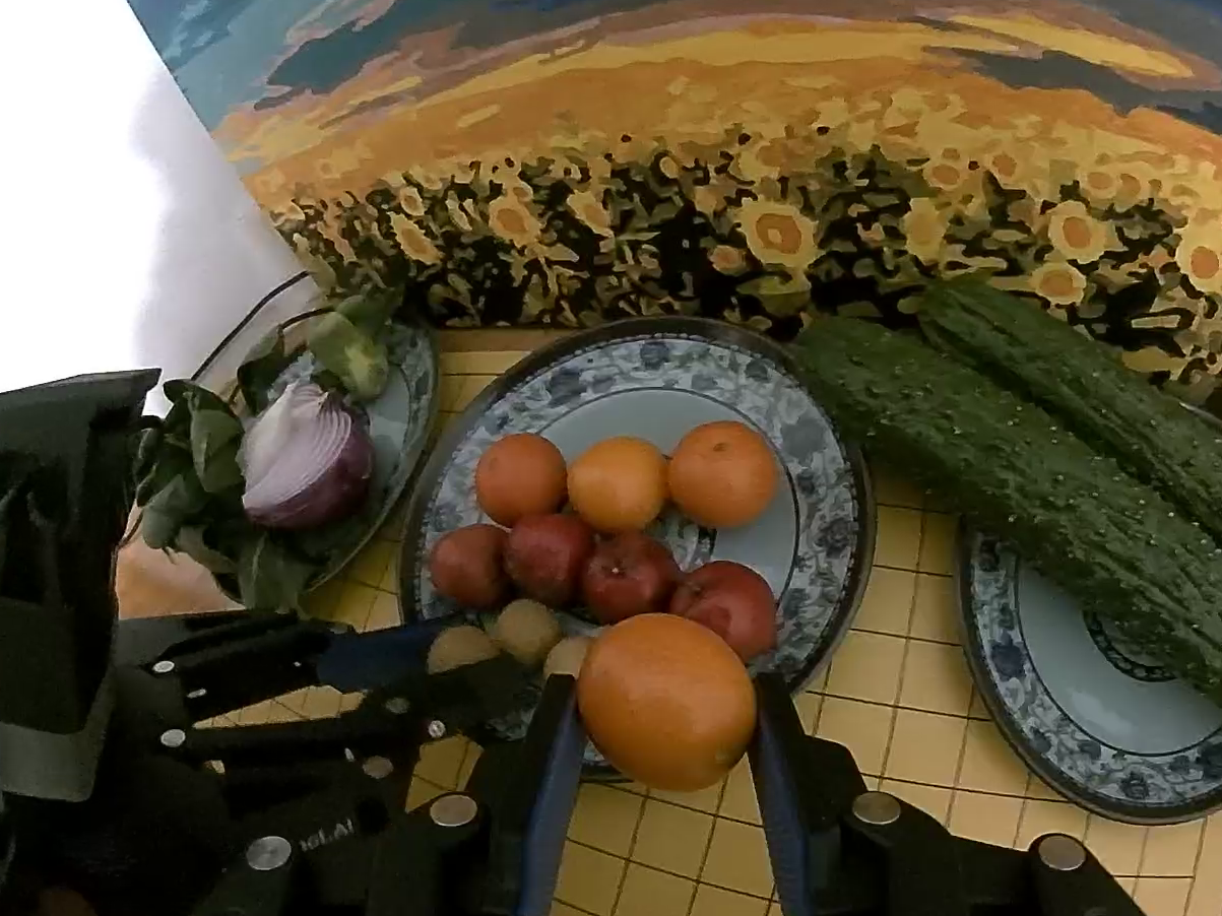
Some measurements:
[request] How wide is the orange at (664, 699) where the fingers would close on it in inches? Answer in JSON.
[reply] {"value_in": 1.3}
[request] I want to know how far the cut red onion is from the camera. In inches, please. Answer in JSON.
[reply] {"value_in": 9.0}
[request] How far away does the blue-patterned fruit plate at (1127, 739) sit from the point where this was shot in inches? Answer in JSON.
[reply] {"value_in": 5.7}
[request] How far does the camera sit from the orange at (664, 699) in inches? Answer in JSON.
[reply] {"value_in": 3.9}
